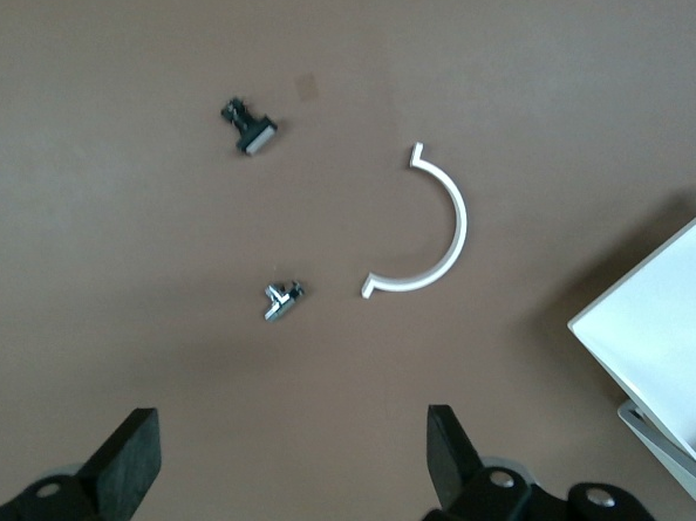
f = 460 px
remaining fingertip advance to the curved strip, in mm? Answer "NOT_FOUND" if you can't see it. 382
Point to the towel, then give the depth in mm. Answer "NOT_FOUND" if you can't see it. NOT_FOUND
